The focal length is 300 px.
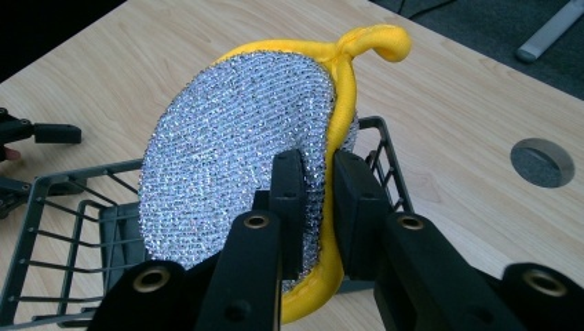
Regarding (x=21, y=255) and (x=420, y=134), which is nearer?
(x=21, y=255)

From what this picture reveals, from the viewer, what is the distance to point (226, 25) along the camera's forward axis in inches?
15.54

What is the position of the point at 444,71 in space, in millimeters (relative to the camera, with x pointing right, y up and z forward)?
(165, 102, 322)

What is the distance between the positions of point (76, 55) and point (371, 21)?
1.294 ft

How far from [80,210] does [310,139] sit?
0.730ft

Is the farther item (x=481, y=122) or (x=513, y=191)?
(x=481, y=122)

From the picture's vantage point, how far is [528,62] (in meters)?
1.093

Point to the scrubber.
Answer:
(234,171)

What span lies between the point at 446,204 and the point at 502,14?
4.415 feet

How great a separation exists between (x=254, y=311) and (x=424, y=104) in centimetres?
30.9

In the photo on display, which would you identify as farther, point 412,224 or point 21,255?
point 21,255

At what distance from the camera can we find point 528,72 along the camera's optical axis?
42.40 inches

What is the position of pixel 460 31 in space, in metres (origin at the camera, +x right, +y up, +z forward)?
(0.677, 0.536, 1.189)

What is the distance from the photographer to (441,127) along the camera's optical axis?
11.55 inches

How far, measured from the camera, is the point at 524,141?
276mm

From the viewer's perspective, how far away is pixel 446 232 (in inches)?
9.81

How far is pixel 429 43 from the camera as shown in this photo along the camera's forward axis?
0.340 metres

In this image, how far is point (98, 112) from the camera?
35.5cm
